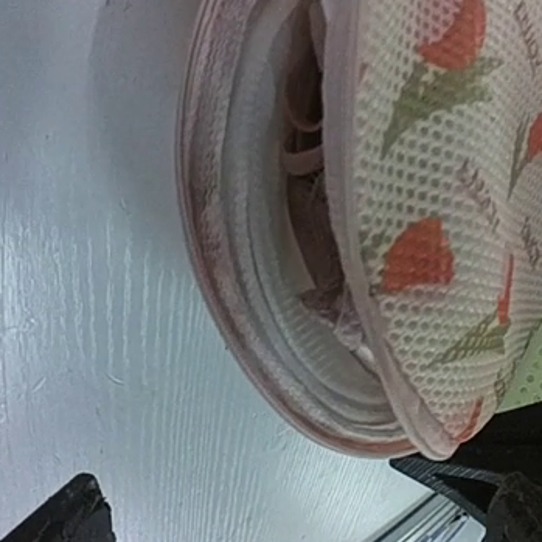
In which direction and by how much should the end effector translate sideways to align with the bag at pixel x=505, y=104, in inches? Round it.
right by 2 in
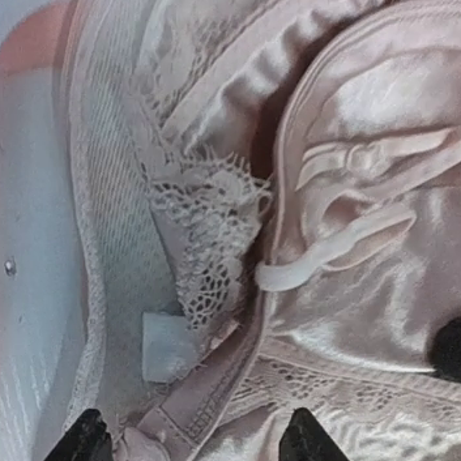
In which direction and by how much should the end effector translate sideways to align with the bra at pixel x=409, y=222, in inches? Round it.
right by 3 in
